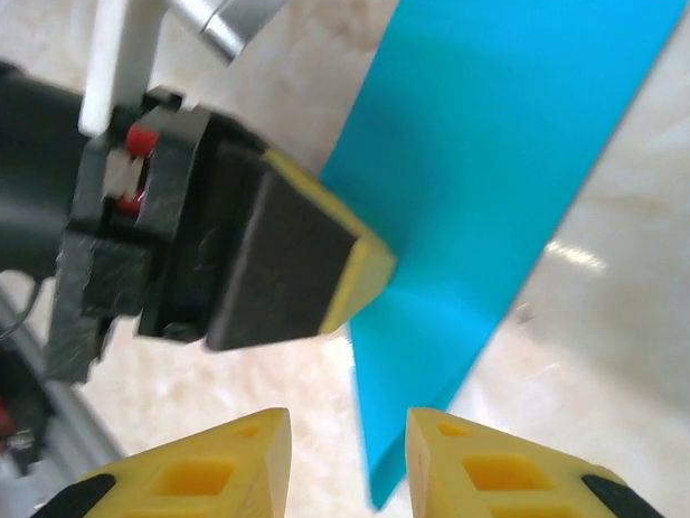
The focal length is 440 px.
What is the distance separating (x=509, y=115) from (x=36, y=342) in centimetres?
38.4

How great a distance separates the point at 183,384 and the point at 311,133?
15.3 centimetres

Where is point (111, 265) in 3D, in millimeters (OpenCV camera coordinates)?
(-51, 1, 96)

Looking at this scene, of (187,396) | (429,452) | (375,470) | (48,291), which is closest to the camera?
(429,452)

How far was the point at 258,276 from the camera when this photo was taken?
123 millimetres

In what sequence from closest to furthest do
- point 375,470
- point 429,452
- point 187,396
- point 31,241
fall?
point 429,452, point 31,241, point 375,470, point 187,396

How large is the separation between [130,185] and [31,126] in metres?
0.028

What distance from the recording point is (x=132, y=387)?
27.0cm

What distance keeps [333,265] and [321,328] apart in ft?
0.072

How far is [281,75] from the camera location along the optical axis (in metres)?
0.207

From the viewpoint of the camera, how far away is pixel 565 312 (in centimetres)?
13.9

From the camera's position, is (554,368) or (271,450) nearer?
(271,450)

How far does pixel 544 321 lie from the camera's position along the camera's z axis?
0.142 meters

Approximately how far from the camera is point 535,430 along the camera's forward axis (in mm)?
143

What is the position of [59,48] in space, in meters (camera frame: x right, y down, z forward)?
(-0.217, -0.160, 0.333)

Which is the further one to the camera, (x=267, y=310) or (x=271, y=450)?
(x=267, y=310)

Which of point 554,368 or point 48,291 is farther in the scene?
point 48,291

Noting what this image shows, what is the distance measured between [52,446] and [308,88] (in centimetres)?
32.5

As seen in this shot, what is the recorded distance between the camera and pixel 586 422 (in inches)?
5.29

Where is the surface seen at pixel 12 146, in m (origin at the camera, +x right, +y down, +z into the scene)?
(-0.078, -0.026, 0.102)

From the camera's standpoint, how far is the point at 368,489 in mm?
177

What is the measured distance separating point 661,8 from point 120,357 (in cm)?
31.1

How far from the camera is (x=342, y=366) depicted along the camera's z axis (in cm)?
18.5
